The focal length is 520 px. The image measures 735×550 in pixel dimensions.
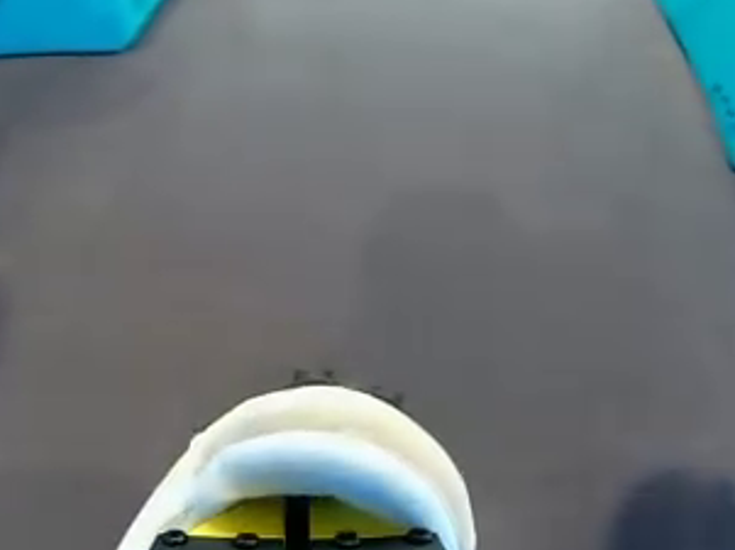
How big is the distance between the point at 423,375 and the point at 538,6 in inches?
11.81

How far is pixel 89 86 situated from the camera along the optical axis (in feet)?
0.844

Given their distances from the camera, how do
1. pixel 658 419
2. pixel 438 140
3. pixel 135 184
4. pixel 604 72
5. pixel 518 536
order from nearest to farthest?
pixel 518 536 → pixel 658 419 → pixel 135 184 → pixel 438 140 → pixel 604 72

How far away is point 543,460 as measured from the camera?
19.2 centimetres

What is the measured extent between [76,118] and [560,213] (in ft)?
0.868

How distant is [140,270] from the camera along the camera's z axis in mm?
209

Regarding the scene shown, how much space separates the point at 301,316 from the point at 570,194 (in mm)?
154

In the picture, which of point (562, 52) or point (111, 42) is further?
point (562, 52)

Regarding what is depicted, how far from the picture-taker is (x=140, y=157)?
0.236 m

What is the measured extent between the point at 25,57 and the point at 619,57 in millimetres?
417

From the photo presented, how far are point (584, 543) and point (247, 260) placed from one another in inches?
7.38

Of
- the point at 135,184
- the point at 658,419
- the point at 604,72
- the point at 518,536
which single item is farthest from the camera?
the point at 604,72

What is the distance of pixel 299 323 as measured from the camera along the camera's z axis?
206 millimetres

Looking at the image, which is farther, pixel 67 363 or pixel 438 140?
pixel 438 140

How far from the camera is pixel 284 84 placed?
0.877 ft

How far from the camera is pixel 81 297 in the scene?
0.200 meters

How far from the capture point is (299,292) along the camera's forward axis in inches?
8.37

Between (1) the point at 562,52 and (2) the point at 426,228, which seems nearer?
(2) the point at 426,228

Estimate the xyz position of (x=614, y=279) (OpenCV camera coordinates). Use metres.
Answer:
(0.122, 0.002, 0.234)

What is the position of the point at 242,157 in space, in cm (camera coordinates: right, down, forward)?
(-6.0, -5.8, 24.2)

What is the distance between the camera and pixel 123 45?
10.56 inches

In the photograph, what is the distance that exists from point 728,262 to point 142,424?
31.8 cm

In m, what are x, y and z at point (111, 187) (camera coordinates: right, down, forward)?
(-0.124, -0.044, 0.227)
